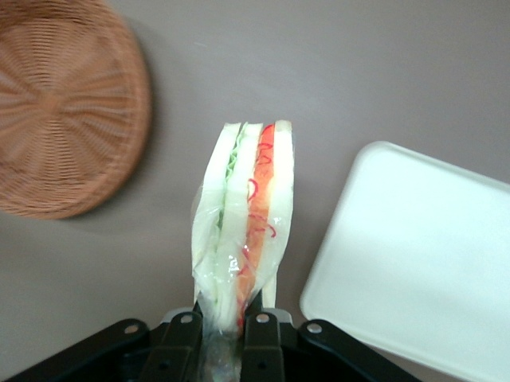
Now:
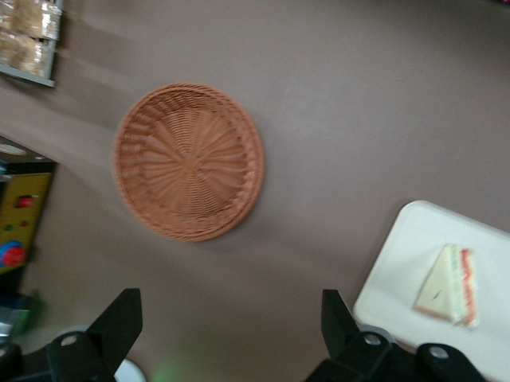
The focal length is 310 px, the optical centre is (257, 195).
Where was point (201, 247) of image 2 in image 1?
[81, 228]
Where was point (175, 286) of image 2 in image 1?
[51, 286]
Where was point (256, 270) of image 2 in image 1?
[160, 256]
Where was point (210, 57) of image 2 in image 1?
out of view
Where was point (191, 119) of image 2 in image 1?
[46, 36]
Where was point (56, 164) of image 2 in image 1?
out of view
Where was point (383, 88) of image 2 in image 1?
out of view
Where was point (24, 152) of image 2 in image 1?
out of view
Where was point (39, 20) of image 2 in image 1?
out of view
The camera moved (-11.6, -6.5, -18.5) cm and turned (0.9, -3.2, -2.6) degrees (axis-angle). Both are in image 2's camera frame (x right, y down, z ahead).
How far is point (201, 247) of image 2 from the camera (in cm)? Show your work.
In image 1: (81, 228)
Lens distortion: small
Without the rotation = (81, 228) rotated by (-0.9, 3.2, 2.6) degrees = (102, 224)
Disparity in x = 102 - 201 = -99 px
Pixels from centre = 102 - 257 = -155 px
Depth = (focal length * move right - pixels from centre * move ahead) / disparity = (310 * (-11.6) - (-155) * (-18.5)) / (-99) = (-3596 - 2867.5) / (-99) = -6463.5 / (-99) = 65.3 cm
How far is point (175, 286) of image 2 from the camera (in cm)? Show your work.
In image 1: (51, 286)
Lens distortion: small
Without the rotation = (51, 286) rotated by (-0.9, 3.2, 2.6) degrees = (70, 279)
Disparity in x = 70 - 175 = -105 px
Pixels from centre = 70 - 257 = -187 px
Depth = (focal length * move right - pixels from centre * move ahead) / disparity = (310 * (-11.6) - (-187) * (-18.5)) / (-105) = (-3596 - 3459.5) / (-105) = -7055.5 / (-105) = 67.2 cm
